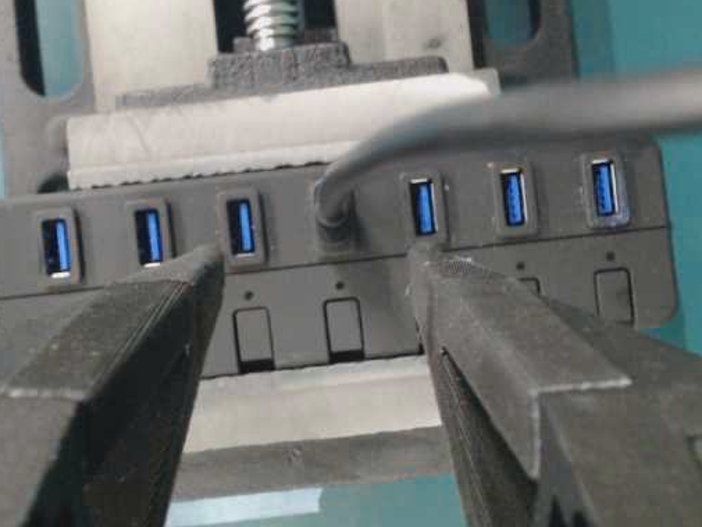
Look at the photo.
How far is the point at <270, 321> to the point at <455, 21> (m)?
0.093 m
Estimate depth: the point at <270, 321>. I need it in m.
0.207 m
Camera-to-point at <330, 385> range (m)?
0.208 m
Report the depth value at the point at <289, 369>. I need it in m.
0.207 m
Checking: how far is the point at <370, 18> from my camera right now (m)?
0.235 m
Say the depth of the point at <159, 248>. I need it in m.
0.208 m
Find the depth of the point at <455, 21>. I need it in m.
0.235 m
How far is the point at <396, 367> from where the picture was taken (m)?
0.208 m
